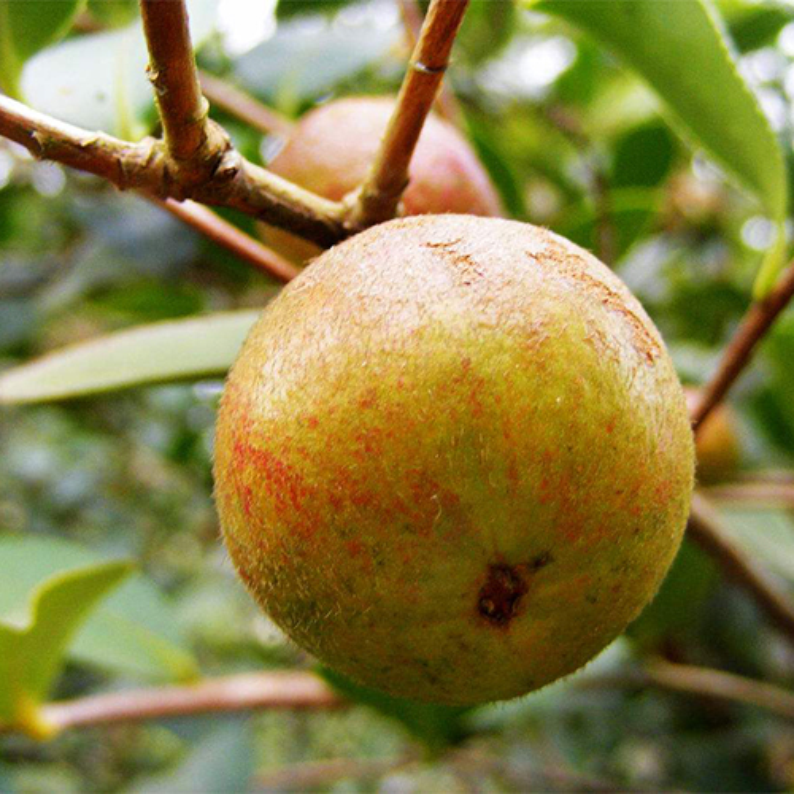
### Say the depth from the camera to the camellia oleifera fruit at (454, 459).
10.7 cm

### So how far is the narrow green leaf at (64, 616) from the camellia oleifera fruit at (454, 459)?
6.9 cm

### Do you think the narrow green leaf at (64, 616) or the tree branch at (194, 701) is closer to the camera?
the narrow green leaf

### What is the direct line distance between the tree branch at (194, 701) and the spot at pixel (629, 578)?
9.9 cm

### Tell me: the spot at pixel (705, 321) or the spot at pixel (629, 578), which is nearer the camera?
the spot at pixel (629, 578)

